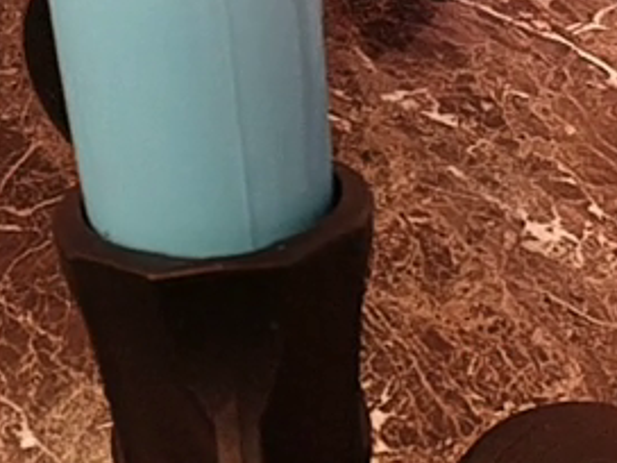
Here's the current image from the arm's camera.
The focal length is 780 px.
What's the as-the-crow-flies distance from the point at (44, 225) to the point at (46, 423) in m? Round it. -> 0.10
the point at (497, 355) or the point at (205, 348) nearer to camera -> point at (205, 348)
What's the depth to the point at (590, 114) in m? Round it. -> 0.42
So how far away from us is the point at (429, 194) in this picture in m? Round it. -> 0.37
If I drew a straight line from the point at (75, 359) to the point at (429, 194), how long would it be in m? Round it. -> 0.18
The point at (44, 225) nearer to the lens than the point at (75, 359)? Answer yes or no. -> No
